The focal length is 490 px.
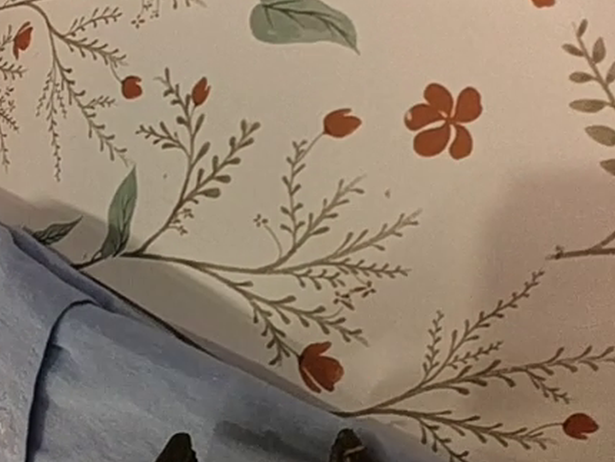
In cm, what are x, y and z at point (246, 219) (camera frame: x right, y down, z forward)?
(-1.5, -0.3, 11.7)

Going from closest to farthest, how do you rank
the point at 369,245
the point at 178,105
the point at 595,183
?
the point at 595,183 < the point at 369,245 < the point at 178,105

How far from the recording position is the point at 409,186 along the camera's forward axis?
10.0cm

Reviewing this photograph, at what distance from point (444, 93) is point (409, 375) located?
0.195ft

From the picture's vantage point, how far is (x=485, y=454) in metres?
0.09

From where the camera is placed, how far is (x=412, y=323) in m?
0.10

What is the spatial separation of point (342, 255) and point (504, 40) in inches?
2.28

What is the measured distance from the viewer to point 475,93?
0.310 ft

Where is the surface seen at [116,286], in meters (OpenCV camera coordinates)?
(-0.056, 0.017, 0.136)

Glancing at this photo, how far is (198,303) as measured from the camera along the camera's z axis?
12.3cm

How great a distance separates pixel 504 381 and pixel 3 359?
0.474 ft

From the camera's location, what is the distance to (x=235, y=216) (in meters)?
0.12

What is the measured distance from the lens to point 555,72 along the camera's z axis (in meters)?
0.09

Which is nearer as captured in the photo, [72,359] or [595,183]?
[595,183]

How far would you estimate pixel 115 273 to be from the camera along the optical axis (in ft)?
0.45

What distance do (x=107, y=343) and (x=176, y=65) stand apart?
79 millimetres

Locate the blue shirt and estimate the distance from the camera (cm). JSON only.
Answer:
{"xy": [10, 405], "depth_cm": 13.0}

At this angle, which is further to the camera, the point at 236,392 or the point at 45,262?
the point at 45,262
